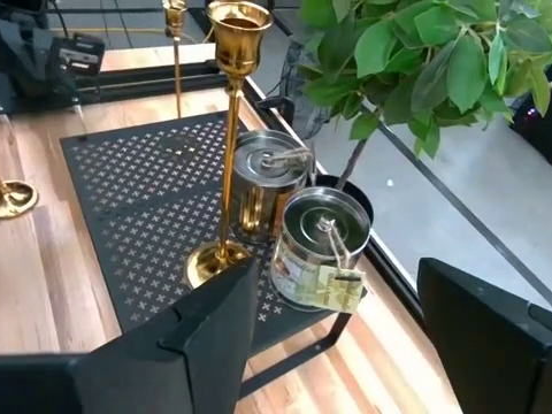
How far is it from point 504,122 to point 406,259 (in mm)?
1739

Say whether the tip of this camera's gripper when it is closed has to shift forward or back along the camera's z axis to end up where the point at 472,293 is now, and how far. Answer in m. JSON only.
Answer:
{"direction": "back", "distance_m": 0.032}

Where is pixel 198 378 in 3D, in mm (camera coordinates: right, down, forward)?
(-13, 28, 63)

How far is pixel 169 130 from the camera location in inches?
19.32

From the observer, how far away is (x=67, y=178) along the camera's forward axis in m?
0.589

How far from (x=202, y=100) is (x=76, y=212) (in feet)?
1.115

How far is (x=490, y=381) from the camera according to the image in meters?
0.068

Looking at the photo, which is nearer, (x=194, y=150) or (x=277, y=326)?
(x=277, y=326)

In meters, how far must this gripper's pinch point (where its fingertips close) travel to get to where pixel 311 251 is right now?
0.180

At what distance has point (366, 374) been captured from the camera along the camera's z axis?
451 millimetres

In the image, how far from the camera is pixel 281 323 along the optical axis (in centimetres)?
33.6

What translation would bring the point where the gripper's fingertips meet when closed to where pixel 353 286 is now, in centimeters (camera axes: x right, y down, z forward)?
(4.1, 4.3, 17.9)

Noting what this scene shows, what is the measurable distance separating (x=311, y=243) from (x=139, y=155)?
0.261 m

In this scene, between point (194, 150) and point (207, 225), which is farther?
point (194, 150)

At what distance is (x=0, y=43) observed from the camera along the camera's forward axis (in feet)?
1.455

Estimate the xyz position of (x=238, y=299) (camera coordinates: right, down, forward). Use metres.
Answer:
(-0.008, 0.021, 0.084)

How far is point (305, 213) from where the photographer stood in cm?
31.5

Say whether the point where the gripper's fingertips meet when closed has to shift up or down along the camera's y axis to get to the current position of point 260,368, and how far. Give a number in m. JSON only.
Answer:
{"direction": "down", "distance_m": 0.172}

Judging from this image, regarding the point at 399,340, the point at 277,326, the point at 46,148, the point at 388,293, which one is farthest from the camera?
the point at 46,148

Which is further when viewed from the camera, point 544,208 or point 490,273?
point 544,208

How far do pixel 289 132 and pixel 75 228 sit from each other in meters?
0.396

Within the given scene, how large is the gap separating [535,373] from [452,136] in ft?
8.882

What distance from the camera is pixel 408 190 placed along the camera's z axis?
202.3 cm

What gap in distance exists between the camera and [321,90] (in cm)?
29.0

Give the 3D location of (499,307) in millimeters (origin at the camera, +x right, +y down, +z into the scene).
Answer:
(44, 20, 69)

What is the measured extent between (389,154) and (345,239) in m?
2.038

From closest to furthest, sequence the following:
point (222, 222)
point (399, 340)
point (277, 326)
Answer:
1. point (222, 222)
2. point (277, 326)
3. point (399, 340)
